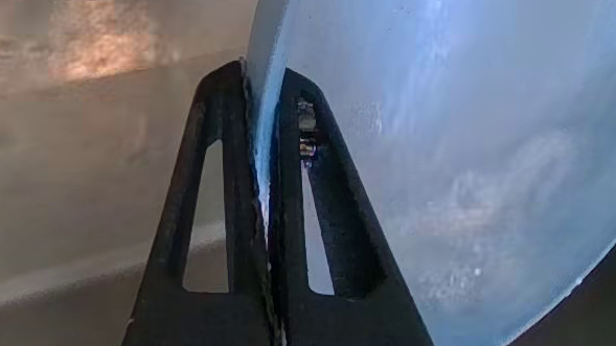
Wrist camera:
<question>How much distance separates the camera from pixel x=419, y=5? Answer in m.</question>
<answer>It's 0.171 metres away.</answer>
<question>How much distance separates the camera from pixel x=609, y=45? Answer in m.</question>
<answer>It's 0.218 metres away.</answer>
<question>How much distance separates the camera from pixel x=468, y=135? Answer in m.</question>
<answer>It's 0.205 metres away.</answer>
<question>How much distance separates the camera from pixel x=137, y=98? Answer in m.</question>
<answer>It's 0.377 metres away.</answer>
<question>How much distance separates the camera from pixel x=126, y=155? Answer in m.</question>
<answer>It's 0.384 metres away.</answer>
<question>How much distance separates the camera from pixel x=377, y=25? Answer in m.</question>
<answer>It's 0.163 metres away.</answer>
<question>depth of pixel x=51, y=228
Answer in m.</question>
<answer>0.369 metres.</answer>
<question>Checking: how far is pixel x=51, y=228 from pixel x=419, y=5? Answer in m.</question>
<answer>About 0.273 metres apart.</answer>
